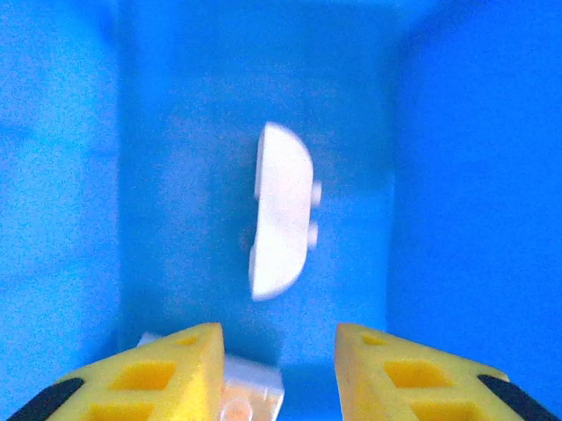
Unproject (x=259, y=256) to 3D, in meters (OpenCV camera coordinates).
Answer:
(-0.006, 0.016, 0.126)

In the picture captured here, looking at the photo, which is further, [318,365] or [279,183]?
[318,365]

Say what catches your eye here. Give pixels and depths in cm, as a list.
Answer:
- blue tray [465, 175]: 12.0 cm
- rounded cream brick [281, 210]: 12.6 cm

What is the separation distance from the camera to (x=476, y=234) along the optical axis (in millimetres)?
115

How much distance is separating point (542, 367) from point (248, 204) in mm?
116

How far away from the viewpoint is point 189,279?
0.514 ft

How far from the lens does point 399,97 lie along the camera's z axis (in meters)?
0.16

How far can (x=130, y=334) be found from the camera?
0.15 m

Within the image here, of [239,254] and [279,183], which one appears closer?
[279,183]

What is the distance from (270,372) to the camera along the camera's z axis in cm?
15.2

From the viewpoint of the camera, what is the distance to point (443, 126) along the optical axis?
0.13 meters

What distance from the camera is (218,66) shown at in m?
0.15

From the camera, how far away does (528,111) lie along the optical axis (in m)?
0.10

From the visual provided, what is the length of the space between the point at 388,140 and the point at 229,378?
127 millimetres

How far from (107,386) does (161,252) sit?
0.10m

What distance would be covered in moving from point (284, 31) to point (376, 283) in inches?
4.93

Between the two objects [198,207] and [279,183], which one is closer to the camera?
[279,183]

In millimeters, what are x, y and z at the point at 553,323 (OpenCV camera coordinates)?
(72, 29, 88)
